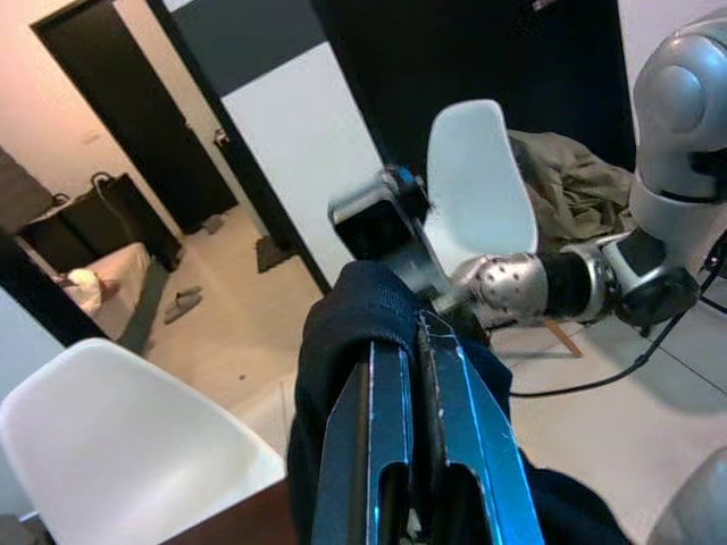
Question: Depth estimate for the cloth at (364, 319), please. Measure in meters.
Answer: 0.093m

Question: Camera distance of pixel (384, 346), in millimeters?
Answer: 86mm

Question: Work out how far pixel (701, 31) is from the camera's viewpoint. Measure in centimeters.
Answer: 24.7cm

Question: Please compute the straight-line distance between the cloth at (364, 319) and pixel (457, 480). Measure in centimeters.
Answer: 3.7cm

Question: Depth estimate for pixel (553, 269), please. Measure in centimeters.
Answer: 36.0cm

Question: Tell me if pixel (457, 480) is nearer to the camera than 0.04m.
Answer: No

